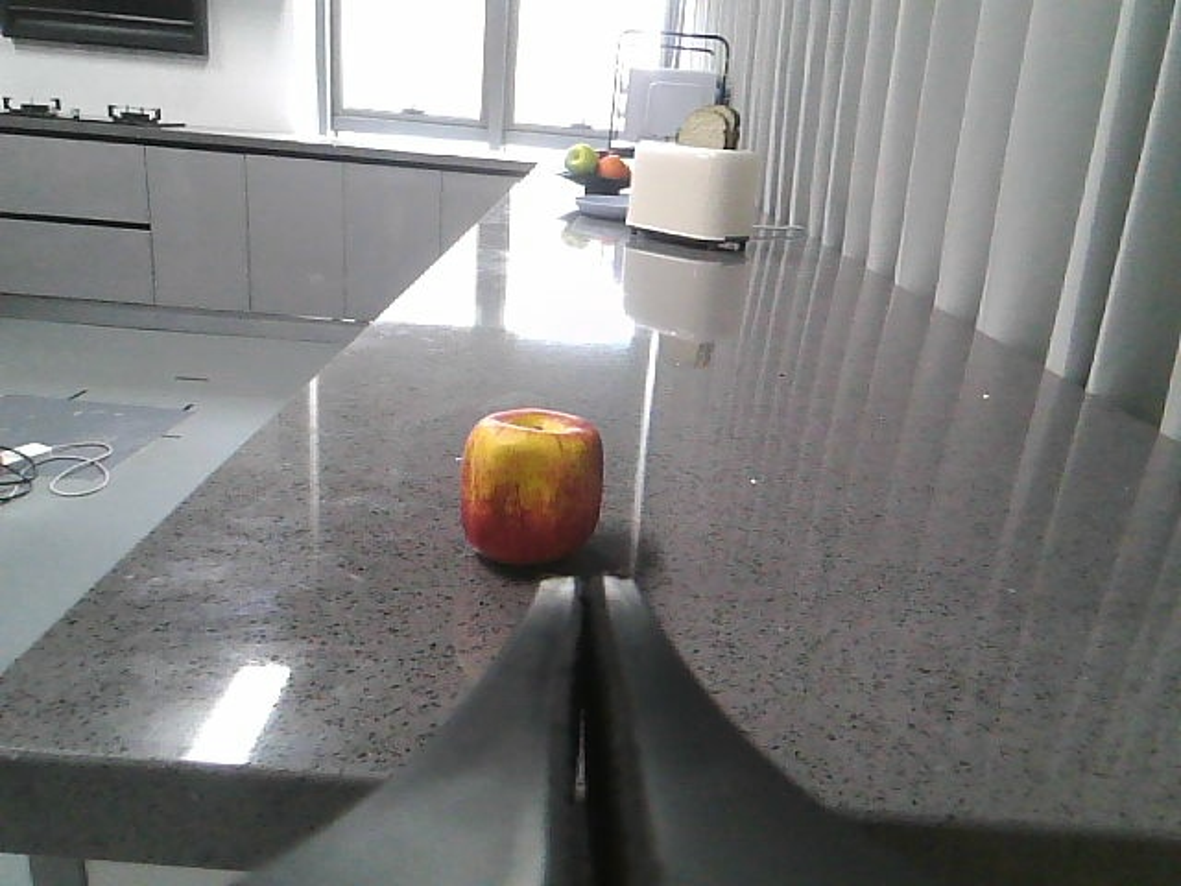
Operator: Would `dist(the cream toaster) < dist(the apple)` evaluate to true, with dist measured from the camera?
Robot: no
Operator: Which is nearer to bumping into the top border of the picture: the apple or the cream toaster?
Robot: the cream toaster
Operator: If you slide a sheet of paper down over the printed photo from its top edge, which of the apple or the cream toaster gets hidden first?
Robot: the cream toaster
